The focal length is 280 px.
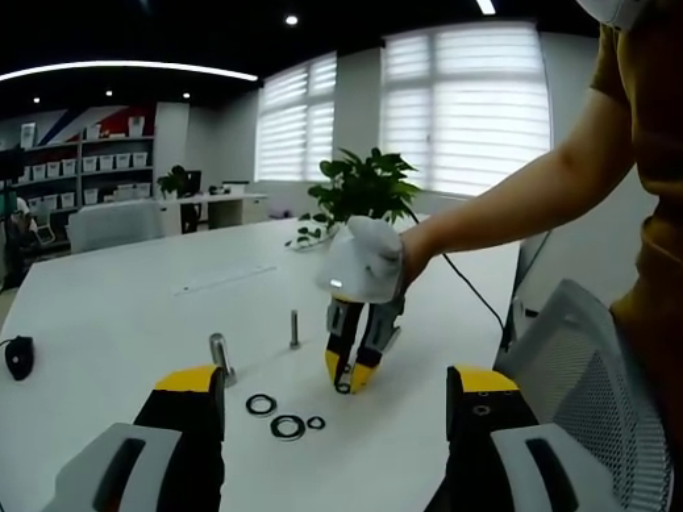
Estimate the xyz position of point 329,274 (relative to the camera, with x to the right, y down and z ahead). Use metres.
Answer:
(-0.010, 0.016, 0.240)

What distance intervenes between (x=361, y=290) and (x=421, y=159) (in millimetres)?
2573

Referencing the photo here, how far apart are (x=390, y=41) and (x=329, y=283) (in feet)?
10.612

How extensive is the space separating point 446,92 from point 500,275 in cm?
217.4

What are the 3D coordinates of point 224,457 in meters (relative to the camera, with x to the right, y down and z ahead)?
(-0.108, 0.193, 0.197)

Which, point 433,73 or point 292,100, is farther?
point 292,100

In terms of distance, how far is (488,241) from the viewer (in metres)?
0.280

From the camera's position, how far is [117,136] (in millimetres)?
2979

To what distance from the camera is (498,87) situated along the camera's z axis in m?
1.859

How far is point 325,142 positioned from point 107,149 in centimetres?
346.9

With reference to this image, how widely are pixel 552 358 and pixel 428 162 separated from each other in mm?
2487

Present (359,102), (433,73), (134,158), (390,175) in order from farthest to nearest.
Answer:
1. (134,158)
2. (359,102)
3. (433,73)
4. (390,175)

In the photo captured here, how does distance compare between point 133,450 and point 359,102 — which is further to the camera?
point 359,102

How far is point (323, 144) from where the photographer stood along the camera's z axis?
3296 mm

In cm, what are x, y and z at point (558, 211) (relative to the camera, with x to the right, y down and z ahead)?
(24.4, -4.8, 23.9)

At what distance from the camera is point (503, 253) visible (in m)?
1.087

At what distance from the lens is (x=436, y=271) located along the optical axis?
2.624 feet

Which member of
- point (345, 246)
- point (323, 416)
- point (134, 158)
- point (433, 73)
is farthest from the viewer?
point (134, 158)

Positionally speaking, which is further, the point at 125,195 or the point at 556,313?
the point at 125,195

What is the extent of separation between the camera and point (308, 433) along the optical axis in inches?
9.65

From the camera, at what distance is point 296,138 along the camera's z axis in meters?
3.566

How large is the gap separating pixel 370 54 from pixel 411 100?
0.806m

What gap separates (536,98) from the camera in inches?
65.46
